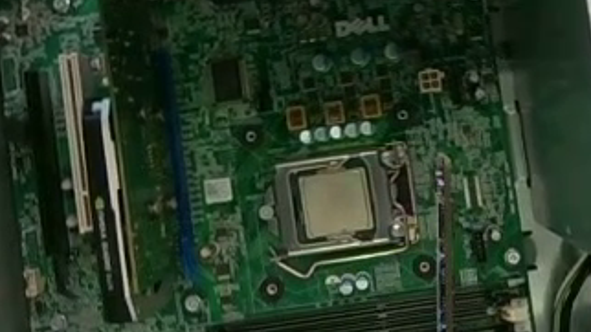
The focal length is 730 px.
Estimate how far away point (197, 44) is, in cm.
35.9
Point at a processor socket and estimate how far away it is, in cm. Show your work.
Position in the image: (344, 206)
Edges: (278, 222), (414, 199)
Size in the image = sqrt((414 - 278)^2 + (222 - 199)^2) = 138 px
Real size ≈ 6.6 cm
Distance = focal length * real size / size in the image = 730 * 6.6 / 138 = 34.9 cm
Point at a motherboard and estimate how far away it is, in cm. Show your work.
Position in the image: (226, 164)
Edges: (17, 218), (513, 178)
Size in the image = sqrt((513 - 17)^2 + (218 - 178)^2) = 498 px
Real size ≈ 24.3 cm
Distance = focal length * real size / size in the image = 730 * 24.3 / 498 = 35.6 cm
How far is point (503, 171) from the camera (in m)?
0.358
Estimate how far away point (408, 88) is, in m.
0.359
